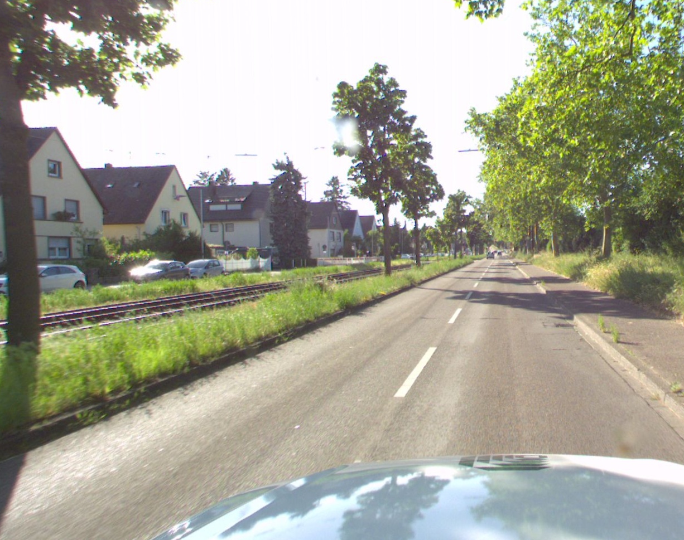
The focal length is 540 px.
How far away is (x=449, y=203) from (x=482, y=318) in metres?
55.8

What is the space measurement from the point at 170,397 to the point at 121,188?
174ft

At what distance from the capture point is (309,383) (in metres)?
6.79

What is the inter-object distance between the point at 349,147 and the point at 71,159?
93.4ft

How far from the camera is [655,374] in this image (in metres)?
5.48

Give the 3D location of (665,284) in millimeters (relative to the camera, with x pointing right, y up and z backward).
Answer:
(7503, -373, -11228)

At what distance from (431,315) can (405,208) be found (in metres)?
23.0

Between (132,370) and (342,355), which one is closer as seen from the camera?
(132,370)

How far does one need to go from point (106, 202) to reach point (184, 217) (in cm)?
656

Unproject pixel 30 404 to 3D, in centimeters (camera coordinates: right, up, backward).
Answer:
(-255, -114, -572)

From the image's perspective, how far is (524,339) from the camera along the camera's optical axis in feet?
29.0

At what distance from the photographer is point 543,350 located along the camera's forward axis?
25.6 feet

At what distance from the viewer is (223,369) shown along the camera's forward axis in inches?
322

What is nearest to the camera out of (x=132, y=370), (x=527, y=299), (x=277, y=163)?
(x=132, y=370)

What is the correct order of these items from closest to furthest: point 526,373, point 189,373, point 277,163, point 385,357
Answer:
point 526,373, point 189,373, point 385,357, point 277,163

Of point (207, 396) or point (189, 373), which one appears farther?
point (189, 373)

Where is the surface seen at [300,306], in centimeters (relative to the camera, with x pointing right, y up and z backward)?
(-70, -74, -1194)

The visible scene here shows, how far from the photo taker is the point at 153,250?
4947 centimetres

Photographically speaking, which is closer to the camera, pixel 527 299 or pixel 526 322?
pixel 526 322

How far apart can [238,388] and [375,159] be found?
64.6 ft

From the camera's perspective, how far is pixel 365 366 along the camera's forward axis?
24.8 ft

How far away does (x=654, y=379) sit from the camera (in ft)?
17.2

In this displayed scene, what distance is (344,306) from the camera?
1452 centimetres
